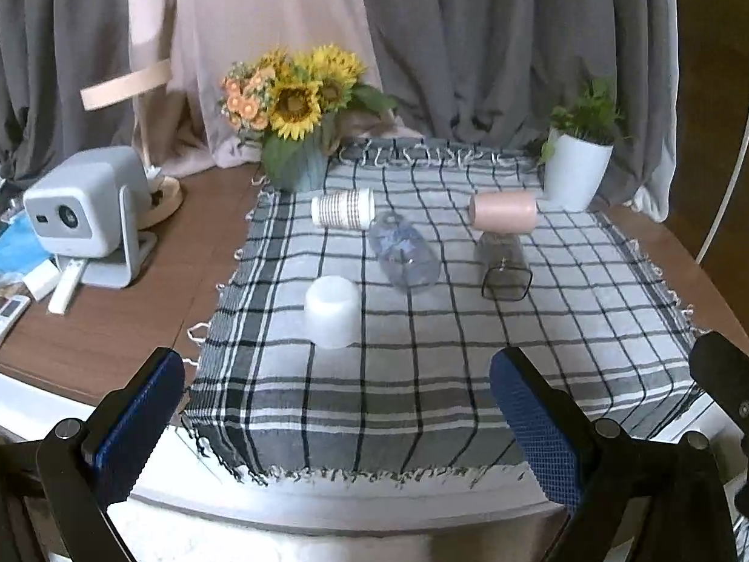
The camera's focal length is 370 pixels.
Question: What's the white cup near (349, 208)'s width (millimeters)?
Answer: Approx. 60 mm.

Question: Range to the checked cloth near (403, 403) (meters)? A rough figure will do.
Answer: Approx. 0.35 m.

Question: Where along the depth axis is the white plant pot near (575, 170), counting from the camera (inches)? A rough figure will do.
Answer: Approx. 23 in.

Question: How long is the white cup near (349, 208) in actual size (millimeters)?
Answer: Approx. 99 mm.

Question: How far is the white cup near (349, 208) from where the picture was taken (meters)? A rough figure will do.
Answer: Approx. 0.56 m.

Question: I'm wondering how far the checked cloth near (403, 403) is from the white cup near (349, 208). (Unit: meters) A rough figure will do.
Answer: Approx. 0.31 m.

